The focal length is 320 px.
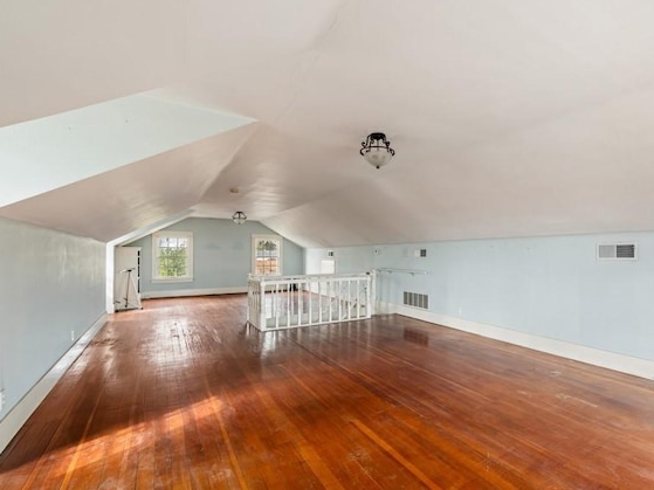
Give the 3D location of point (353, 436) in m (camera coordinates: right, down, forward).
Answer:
(0.21, 1.46, 2.33)

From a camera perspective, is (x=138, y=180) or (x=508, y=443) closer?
(x=508, y=443)

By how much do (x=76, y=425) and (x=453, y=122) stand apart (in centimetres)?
396

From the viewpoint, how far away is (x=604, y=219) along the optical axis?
3478 mm

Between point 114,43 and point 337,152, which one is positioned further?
point 337,152

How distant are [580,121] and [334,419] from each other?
307cm

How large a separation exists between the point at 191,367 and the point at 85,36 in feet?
11.9

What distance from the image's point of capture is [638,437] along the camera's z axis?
89.1 inches

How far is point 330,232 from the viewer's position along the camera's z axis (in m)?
8.43

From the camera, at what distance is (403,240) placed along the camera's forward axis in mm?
6778

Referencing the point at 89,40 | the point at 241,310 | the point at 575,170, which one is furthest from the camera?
the point at 241,310

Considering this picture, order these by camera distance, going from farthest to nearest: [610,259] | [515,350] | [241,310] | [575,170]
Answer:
1. [241,310]
2. [515,350]
3. [610,259]
4. [575,170]

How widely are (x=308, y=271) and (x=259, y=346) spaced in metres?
7.11

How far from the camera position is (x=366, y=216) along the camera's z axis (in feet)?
20.8

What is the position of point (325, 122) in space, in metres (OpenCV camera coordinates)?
(0.00, -1.04, 2.72)

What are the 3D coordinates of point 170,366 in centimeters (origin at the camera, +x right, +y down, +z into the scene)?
(-191, 150, 390)

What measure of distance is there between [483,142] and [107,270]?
748 centimetres

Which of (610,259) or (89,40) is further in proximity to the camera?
(610,259)

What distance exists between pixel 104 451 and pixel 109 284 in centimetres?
600

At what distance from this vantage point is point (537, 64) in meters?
1.76

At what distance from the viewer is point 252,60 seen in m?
1.75

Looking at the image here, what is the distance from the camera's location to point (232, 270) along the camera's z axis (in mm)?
10542

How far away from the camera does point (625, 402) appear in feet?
9.23
